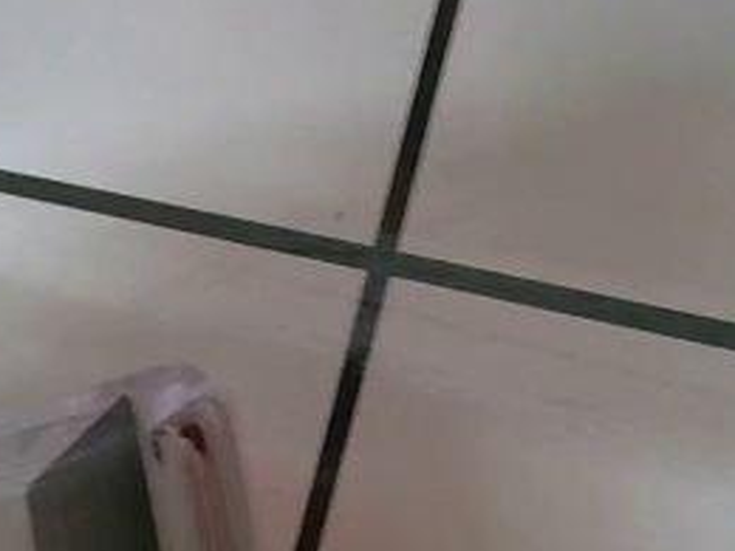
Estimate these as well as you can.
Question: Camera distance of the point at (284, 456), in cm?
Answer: 17.2 centimetres

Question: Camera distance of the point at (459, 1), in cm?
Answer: 18.4 centimetres

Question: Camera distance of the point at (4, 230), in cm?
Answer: 18.8 centimetres

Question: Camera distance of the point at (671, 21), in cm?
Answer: 17.9 centimetres

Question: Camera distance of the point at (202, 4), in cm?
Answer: 19.1 centimetres

